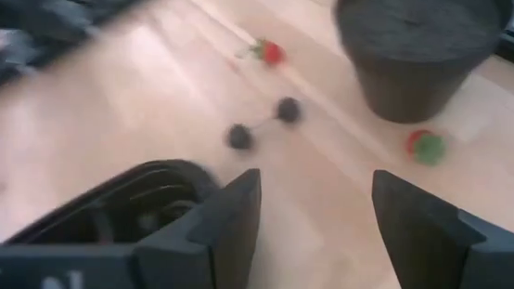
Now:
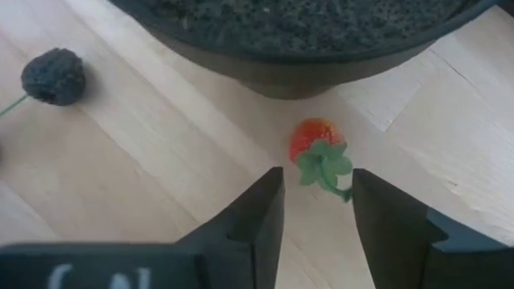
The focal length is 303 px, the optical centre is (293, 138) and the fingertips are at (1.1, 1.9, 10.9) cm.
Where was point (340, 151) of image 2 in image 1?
[438, 143]
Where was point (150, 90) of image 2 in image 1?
[329, 118]
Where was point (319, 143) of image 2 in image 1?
[424, 137]
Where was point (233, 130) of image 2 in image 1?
[371, 140]
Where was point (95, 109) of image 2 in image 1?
[301, 126]
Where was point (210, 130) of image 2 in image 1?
[360, 139]
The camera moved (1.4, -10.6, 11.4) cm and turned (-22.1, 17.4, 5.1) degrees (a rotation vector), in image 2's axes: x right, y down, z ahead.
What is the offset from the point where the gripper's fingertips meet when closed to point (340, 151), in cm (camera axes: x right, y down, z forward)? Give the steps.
Same point in image 1: (438, 143)
Lens distortion: small
With the camera's turn undone = (438, 143) rotated by (22.1, -17.4, -5.1) degrees = (337, 16)
Disparity in y = 16 - 151 = -135 px
Pixels from centre = 16 - 138 = -122 px
Depth = (focal length * move down - pixels from centre * move ahead) / disparity = (303 * (-10.6) - (-122) * 11.4) / (-135) = (-3211.8 - (-1390.8)) / (-135) = -1821 / (-135) = 13.5 cm
Right of the camera = (x - centre x) * depth / focal length = (340 - 293) * 13.5 / 303 = 2.1 cm
Down from the camera = (y - centre y) * depth / focal length = (151 - 138) * 13.5 / 303 = 0.6 cm
Offset = (right, down, depth) - fingertips = (2.1, 0.6, 13.5) - (1.1, 1.9, 10.9) = (1.0, -1.3, 2.6) cm
If I closed now, would that point be between the fingertips? no
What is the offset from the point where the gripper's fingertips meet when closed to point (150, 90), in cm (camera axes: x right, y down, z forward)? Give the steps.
Same point in image 1: (329, 118)
Lens distortion: small
With the camera's turn undone = (329, 118) rotated by (22.1, -17.4, -5.1) degrees = (226, -10)
Disparity in y = -10 - 90 = -100 px
Pixels from centre = -10 - 138 = -148 px
Depth = (focal length * move down - pixels from centre * move ahead) / disparity = (303 * (-10.6) - (-148) * 11.4) / (-100) = (-3211.8 - (-1687.2)) / (-100) = -1524.6 / (-100) = 15.2 cm
Right of the camera = (x - centre x) * depth / focal length = (150 - 293) * 15.2 / 303 = -7.2 cm
Down from the camera = (y - centre y) * depth / focal length = (90 - 138) * 15.2 / 303 = -2.4 cm
Offset = (right, down, depth) - fingertips = (-7.2, -2.4, 15.2) - (1.1, 1.9, 10.9) = (-8.3, -4.3, 4.3) cm
If I closed now, would that point be between the fingertips? no
